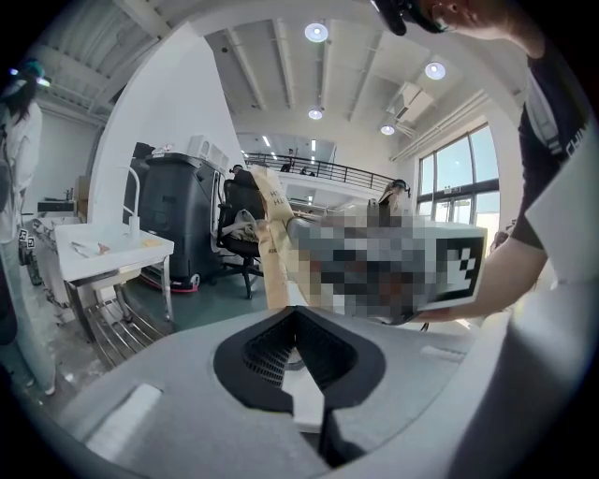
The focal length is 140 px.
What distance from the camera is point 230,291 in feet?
3.71

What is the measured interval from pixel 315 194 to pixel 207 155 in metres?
4.71

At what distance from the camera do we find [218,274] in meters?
1.23

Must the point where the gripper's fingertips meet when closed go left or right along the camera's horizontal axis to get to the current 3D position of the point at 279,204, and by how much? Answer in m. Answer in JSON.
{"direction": "left", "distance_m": 0.029}

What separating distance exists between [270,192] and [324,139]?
6.79m

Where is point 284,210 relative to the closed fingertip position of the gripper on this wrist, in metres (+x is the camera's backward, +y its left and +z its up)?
(-0.053, 0.022, 0.087)

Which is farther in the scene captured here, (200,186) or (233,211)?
(233,211)

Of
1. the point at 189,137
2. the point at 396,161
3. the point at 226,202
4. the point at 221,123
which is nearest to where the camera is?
the point at 226,202

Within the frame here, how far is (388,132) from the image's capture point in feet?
13.35

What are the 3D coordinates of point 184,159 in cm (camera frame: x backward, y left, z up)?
(-74.2, 76.5, 54.1)

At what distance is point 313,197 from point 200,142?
505.3 cm

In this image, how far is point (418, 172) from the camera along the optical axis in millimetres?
4414

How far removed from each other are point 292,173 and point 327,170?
5.059 feet

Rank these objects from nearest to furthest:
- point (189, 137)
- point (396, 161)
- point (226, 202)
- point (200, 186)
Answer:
point (200, 186) < point (226, 202) < point (189, 137) < point (396, 161)

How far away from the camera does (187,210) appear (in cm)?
85.5

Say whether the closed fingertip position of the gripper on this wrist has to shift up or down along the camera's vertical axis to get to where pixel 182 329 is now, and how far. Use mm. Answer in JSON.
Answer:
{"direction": "down", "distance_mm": 469}

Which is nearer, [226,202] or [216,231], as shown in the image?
[216,231]

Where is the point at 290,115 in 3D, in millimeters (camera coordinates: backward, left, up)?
(-5093, 283, 5448)

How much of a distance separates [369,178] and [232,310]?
22.063 feet

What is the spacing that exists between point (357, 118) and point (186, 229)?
24.295 feet

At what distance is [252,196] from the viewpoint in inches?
56.83

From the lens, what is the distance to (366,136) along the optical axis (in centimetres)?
506.7

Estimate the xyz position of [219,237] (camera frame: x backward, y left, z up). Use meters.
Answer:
(-1.111, 0.656, 0.011)

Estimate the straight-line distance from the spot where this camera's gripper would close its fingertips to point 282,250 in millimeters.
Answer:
69

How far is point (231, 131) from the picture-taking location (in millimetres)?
2811

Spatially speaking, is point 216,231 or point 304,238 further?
point 216,231

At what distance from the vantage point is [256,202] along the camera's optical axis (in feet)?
4.82
